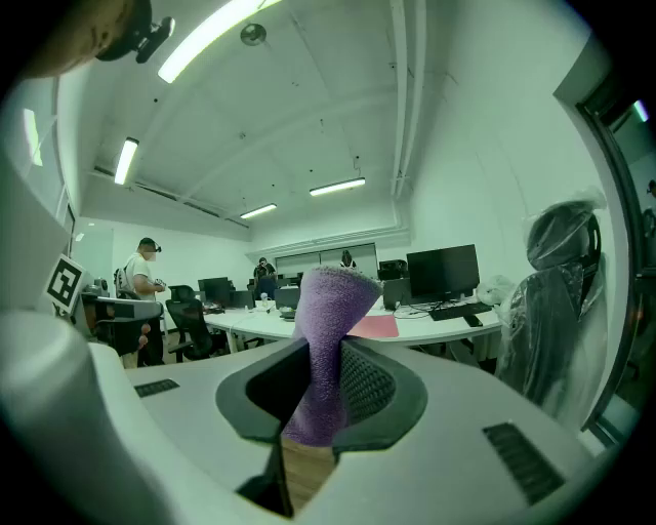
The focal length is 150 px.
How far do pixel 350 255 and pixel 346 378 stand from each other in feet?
12.412

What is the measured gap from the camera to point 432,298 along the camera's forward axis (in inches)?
46.36

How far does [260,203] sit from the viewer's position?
4.319 m

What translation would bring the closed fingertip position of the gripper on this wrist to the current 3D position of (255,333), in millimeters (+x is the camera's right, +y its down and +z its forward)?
(-546, 523, 985)

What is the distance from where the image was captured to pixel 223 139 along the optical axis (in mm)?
1981

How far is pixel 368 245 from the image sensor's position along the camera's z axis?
4.493 meters

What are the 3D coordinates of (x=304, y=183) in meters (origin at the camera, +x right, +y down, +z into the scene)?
(-0.534, -1.956, 3.651)

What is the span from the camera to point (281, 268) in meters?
5.518

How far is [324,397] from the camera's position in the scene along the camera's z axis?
0.286ft

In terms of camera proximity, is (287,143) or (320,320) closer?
(320,320)

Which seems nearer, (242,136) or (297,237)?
(242,136)

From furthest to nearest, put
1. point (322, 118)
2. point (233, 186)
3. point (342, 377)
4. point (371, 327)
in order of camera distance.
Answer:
point (233, 186), point (322, 118), point (371, 327), point (342, 377)

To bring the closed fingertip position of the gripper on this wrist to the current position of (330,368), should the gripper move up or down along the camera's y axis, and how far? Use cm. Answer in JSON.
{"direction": "down", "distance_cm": 1.8}

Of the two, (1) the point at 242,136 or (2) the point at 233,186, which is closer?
(1) the point at 242,136

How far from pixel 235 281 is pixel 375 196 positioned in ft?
16.324

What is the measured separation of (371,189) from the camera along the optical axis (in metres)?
3.990

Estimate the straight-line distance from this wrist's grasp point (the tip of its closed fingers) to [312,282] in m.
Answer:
0.038

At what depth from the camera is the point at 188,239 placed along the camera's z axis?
332.0 cm

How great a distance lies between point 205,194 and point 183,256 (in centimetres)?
174.9

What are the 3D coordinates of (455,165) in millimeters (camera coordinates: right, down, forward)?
(1445, -1061, 1267)

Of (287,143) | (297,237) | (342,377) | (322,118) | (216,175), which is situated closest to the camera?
(342,377)

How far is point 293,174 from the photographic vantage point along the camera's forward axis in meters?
3.291

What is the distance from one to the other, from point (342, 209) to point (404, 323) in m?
3.864

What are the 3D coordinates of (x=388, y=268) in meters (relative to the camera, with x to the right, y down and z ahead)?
(1.398, 0.170, 3.302)

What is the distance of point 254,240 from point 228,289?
3.983m

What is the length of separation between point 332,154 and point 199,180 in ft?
9.929

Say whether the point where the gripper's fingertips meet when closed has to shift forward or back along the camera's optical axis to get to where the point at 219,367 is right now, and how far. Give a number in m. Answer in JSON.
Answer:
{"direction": "back", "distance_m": 0.052}
